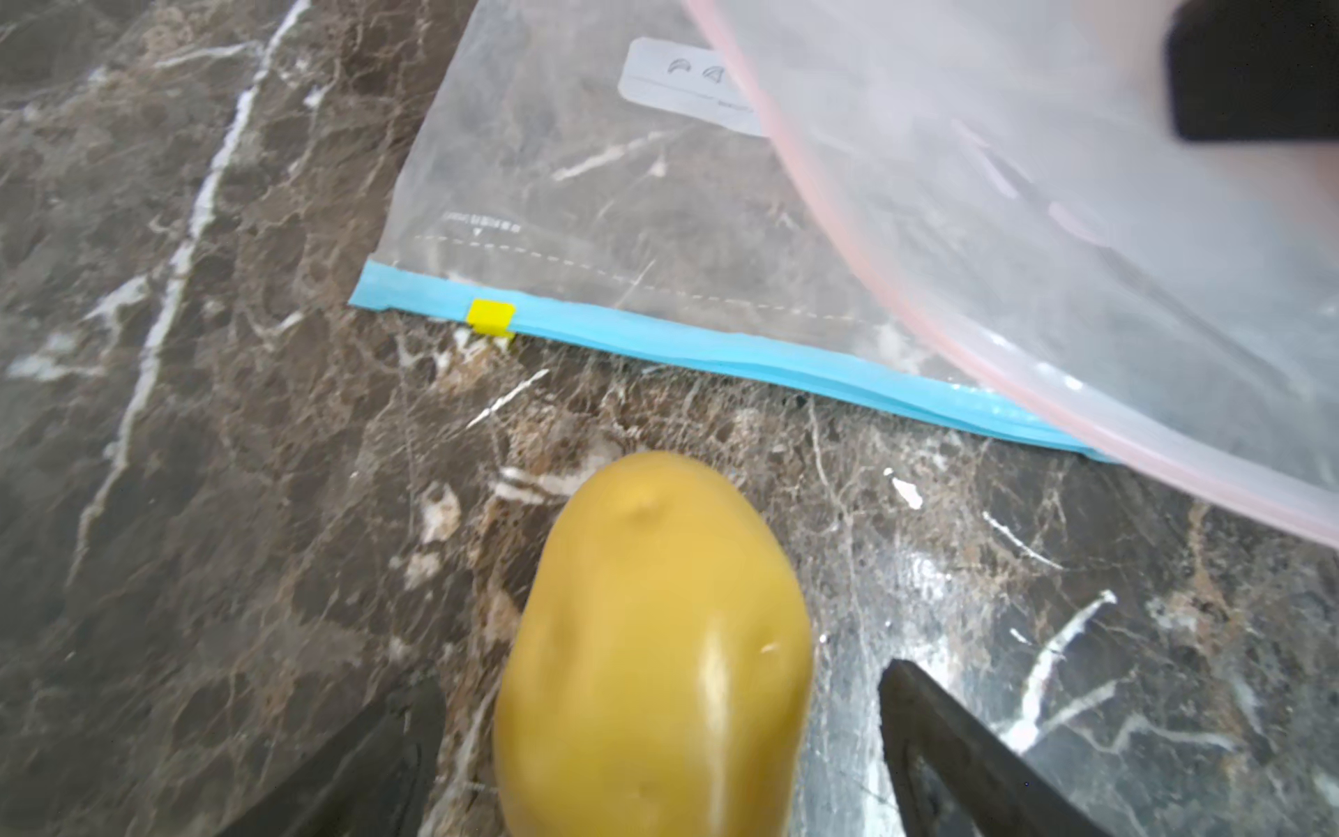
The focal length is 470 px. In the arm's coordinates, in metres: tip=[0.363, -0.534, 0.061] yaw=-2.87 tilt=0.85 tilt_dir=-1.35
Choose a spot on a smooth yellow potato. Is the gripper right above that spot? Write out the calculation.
Smooth yellow potato: at (653, 699)
Going straight down, the gripper lands at: (664, 682)
Gap right in the picture: about -0.002 m
Gap up in the picture: about -0.001 m
Picture right, in the arm's axes = (cos(yaw), sin(yaw)) = (cos(-2.87), sin(-2.87)) = (-0.963, -0.268)
Picture up, in the arm's axes = (-sin(yaw), cos(yaw)) = (0.268, -0.963)
Move = gap right * picture right + gap up * picture up = -0.002 * (-0.963, -0.268) + (-0.001) * (0.268, -0.963) = (0.002, 0.001) m
Target = tip + move = (0.363, -0.534) + (0.002, 0.001) = (0.365, -0.533) m
Length of the move = sqrt(0.002^2 + 0.001^2) = 0.002 m
Lined up (within 0.02 m)? 0.002 < 0.02, so yes
